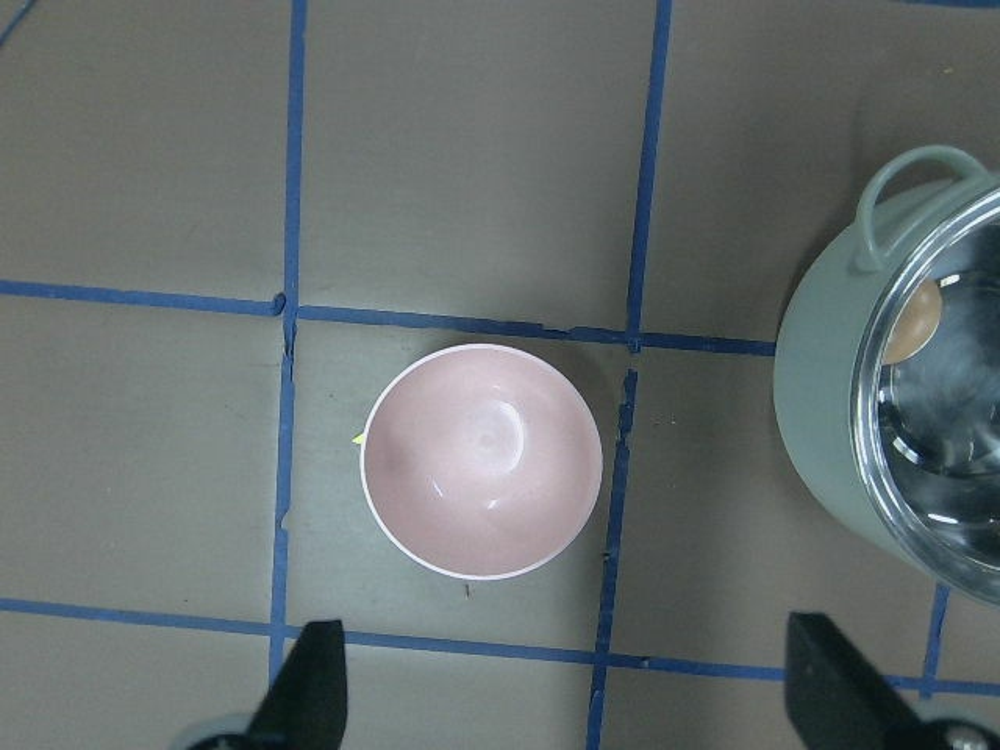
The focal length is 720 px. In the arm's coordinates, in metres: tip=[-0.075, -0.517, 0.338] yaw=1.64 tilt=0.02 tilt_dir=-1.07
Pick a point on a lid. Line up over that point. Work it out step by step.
Lid: at (925, 394)
Where the gripper would land: (531, 407)
Error right in the picture ≈ 0.252 m
Error up in the picture ≈ 0.010 m
Picture right, in the arm's axes = (cos(yaw), sin(yaw)) = (cos(1.64), sin(1.64)) = (-0.069, 0.998)
Picture up, in the arm's axes = (-sin(yaw), cos(yaw)) = (-0.998, -0.069)
Move = error right × picture right + error up × picture up = 0.252 × (-0.069, 0.998) + 0.010 × (-0.998, -0.069) = (-0.027, 0.251) m
New position = tip + move = (-0.075, -0.517) + (-0.027, 0.251) = (-0.102, -0.266) m
Distance to move = √((-0.027)² + 0.251²) = 0.252 m
Lined up already (within 0.02 m)? 0.252 ≥ 0.02, so no
